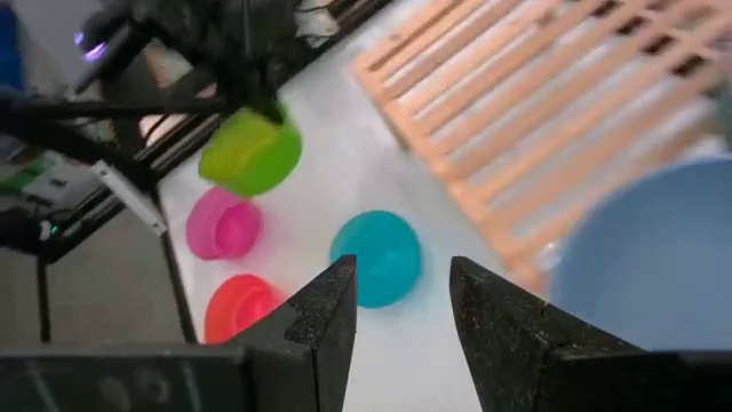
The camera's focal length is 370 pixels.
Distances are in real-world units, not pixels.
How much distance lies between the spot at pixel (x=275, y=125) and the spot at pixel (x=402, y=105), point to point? 15.6 cm.
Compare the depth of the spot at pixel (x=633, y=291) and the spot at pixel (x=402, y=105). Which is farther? The spot at pixel (x=402, y=105).
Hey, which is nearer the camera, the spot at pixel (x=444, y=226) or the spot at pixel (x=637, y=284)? The spot at pixel (x=637, y=284).
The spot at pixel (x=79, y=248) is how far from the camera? 73.6 cm.
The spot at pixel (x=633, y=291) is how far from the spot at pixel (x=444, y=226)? 30.1 cm.
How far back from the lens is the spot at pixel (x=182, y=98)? 35.1 cm.
